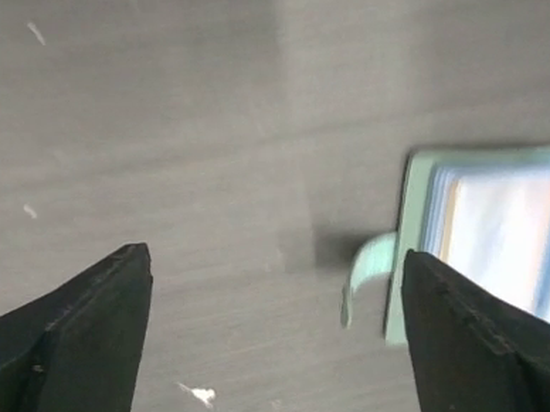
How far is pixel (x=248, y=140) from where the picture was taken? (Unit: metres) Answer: approx. 0.255 m
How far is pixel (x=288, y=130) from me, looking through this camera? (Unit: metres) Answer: approx. 0.256 m
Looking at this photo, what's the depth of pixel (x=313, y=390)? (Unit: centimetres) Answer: approx. 32.3 cm
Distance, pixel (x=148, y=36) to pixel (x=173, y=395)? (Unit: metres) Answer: approx. 0.178 m
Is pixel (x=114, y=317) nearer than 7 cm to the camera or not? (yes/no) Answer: no
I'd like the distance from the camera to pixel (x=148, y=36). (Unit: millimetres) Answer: approx. 229 mm
